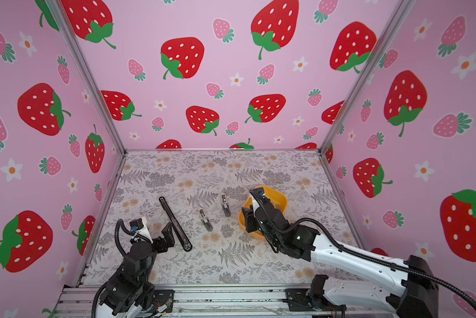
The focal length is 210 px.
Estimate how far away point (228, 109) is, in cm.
107.8
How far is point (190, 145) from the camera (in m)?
1.258
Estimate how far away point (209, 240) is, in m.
0.905
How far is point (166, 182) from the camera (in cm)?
109.5
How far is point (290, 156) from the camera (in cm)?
121.7
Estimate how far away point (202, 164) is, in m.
1.180
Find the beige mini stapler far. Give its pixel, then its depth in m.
(225, 205), 0.987 m
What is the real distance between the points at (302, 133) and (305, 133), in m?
0.016
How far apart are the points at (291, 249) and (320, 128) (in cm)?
84.7
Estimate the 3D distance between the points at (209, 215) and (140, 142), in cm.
61.0
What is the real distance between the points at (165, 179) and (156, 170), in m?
0.083
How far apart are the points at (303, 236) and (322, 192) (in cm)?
60.3
